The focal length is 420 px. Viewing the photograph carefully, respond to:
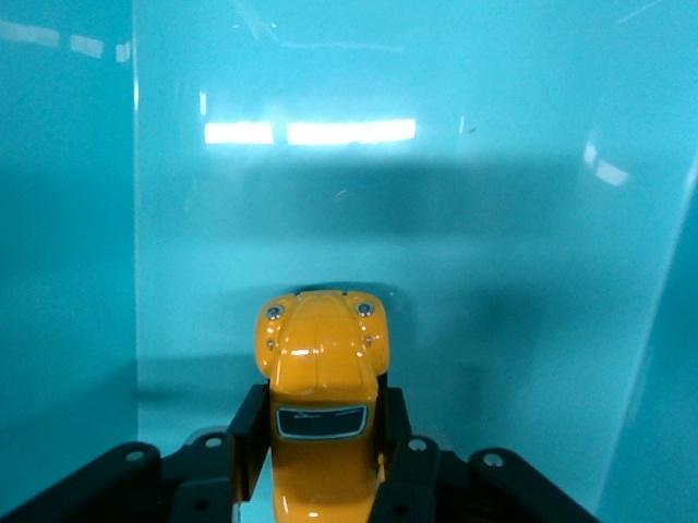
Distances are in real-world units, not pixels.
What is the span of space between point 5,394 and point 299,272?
108 millimetres

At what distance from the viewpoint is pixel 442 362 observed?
19.1cm

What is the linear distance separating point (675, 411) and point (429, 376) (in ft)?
0.322

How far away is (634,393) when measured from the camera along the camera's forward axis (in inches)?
7.36

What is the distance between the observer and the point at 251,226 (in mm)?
181

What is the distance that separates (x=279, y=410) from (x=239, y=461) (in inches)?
0.81

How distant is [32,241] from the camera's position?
13.4 cm

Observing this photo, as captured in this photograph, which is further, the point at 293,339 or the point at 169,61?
the point at 169,61

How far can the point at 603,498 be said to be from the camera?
20.1cm

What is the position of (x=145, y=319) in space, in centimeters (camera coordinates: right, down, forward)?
(-9.5, 2.5, 19.3)

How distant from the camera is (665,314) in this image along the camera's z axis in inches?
6.88

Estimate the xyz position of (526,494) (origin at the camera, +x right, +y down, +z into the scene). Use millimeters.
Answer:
(40, 52, 96)

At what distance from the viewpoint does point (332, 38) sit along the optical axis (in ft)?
0.535

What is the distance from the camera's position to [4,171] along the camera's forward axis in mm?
122

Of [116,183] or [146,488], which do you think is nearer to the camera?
[146,488]

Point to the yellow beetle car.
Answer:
(319, 365)

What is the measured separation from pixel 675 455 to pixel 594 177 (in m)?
0.115

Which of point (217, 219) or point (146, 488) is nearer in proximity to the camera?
point (146, 488)
